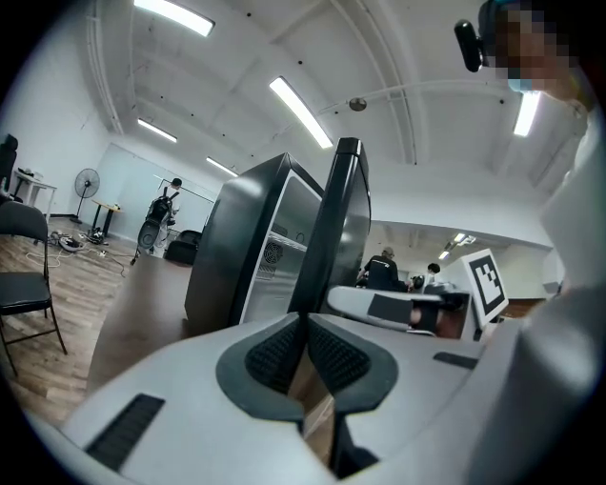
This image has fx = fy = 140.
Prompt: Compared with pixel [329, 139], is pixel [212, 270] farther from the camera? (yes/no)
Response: no

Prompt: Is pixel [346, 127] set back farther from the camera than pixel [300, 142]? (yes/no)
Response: no

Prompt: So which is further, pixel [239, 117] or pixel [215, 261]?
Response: pixel [239, 117]

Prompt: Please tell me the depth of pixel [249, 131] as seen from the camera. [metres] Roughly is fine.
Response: about 3.2 m

